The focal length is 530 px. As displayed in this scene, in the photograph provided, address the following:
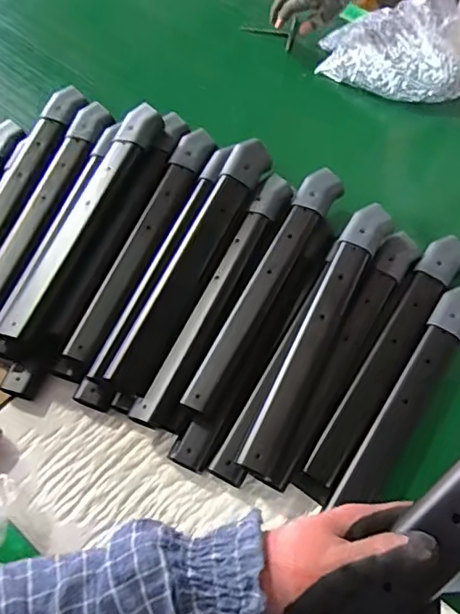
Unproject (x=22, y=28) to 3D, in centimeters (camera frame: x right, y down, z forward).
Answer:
(-41.3, -55.6, 109.8)

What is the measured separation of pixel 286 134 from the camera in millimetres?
1006

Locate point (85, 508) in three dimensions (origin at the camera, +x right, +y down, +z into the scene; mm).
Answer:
(-161, 226, 596)

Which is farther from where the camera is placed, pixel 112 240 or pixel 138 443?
pixel 112 240

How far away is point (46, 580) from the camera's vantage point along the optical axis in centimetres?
33.8

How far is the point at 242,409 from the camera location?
62.7 centimetres

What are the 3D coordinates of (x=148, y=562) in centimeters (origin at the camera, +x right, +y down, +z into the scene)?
(-5.1, 16.3, 33.5)

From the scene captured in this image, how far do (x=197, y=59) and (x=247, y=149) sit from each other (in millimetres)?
424

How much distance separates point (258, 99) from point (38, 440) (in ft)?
2.340

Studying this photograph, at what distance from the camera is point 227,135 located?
984 millimetres

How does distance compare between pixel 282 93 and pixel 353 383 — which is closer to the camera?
pixel 353 383

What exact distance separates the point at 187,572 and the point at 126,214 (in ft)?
1.737

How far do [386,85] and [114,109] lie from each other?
481 mm

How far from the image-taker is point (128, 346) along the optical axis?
623mm

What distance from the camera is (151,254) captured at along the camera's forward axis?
706 millimetres

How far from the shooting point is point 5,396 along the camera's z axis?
66.5cm

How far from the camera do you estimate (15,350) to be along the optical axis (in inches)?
25.62

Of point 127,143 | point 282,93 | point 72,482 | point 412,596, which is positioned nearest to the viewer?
point 412,596

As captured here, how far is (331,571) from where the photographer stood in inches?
12.14

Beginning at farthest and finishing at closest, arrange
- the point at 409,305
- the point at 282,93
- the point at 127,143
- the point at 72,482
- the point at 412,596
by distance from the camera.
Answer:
the point at 282,93
the point at 127,143
the point at 409,305
the point at 72,482
the point at 412,596

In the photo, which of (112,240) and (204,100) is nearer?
(112,240)

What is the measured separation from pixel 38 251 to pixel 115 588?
0.497 meters
